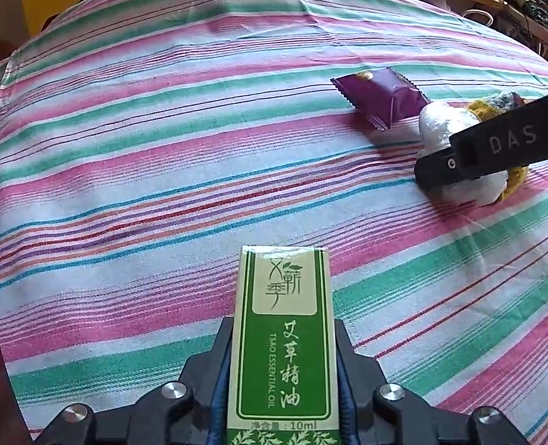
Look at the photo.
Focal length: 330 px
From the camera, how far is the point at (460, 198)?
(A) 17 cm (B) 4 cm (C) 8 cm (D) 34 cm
(A) 17 cm
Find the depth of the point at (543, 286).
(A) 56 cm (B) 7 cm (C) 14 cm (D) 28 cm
(C) 14 cm
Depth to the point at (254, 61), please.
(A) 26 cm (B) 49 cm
(A) 26 cm
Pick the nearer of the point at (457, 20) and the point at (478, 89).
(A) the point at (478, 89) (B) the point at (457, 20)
(A) the point at (478, 89)
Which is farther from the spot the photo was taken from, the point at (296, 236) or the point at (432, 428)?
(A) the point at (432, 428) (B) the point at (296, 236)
(B) the point at (296, 236)
